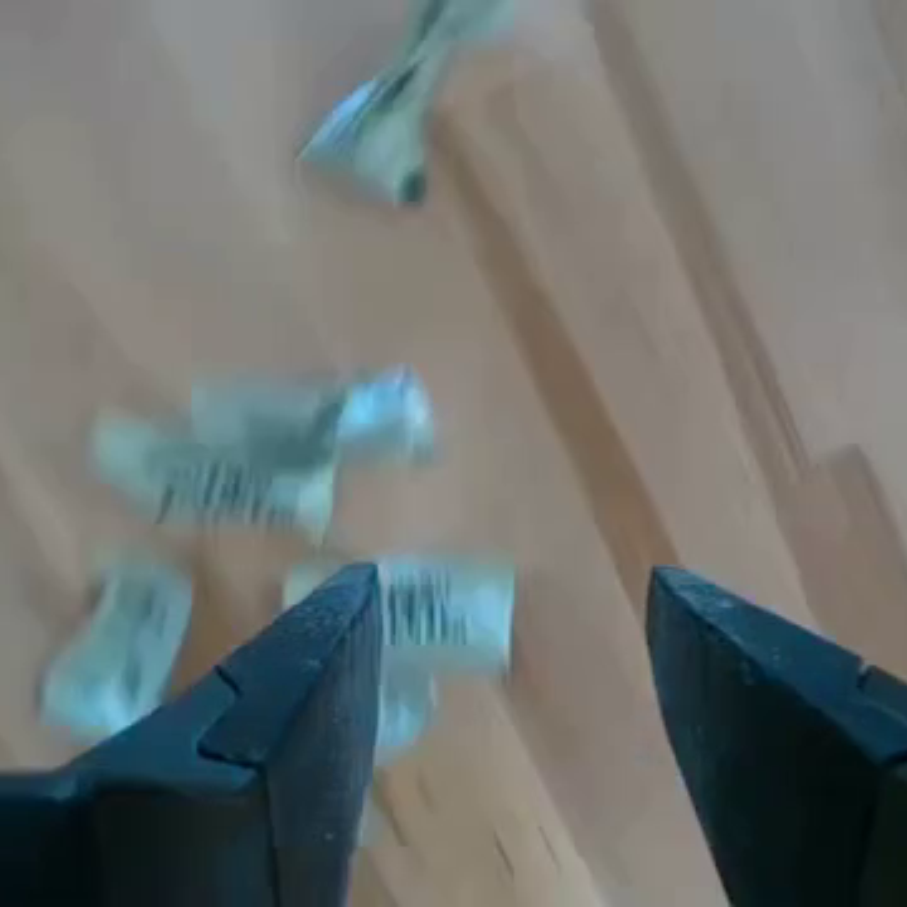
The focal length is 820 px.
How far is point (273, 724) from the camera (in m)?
0.065
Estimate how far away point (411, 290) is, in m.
0.199
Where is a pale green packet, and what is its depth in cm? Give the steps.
Location: (112, 668)
Edge pixels: (81, 632), (169, 669)
Size in the image = sqrt((169 - 81)**2 + (669 - 632)**2) = 95 px
Physical size ~ 2.6 cm
Depth = focal length * physical size / size in the image = 820 * 2.6 / 95 = 22.4 cm
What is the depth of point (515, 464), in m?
0.211
